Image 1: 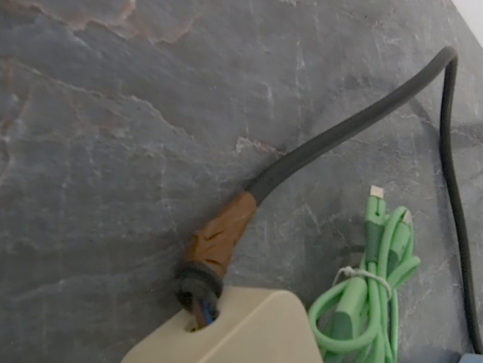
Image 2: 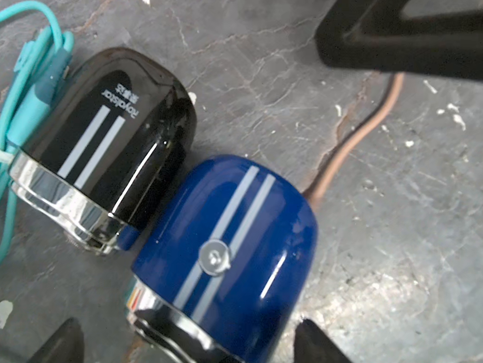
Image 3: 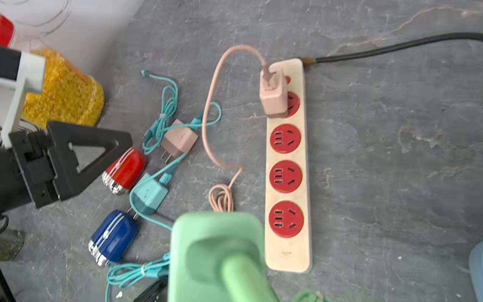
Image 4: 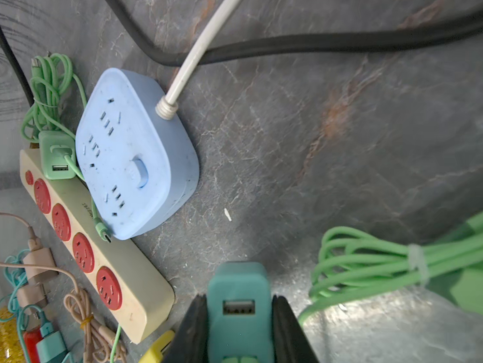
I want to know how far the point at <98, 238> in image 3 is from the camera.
I'd say 13.5 inches.
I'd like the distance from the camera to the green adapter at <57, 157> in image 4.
The green adapter at <57, 157> in image 4 sits about 8.3 inches away.
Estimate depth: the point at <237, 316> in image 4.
It's roughly 3.0 inches from the lens.
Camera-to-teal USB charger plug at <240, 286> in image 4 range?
Roughly 3.0 inches from the viewpoint.
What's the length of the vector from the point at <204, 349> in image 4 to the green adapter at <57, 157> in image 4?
Roughly 9.0 inches in a straight line.
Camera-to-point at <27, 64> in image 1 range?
Its depth is about 3.8 inches.
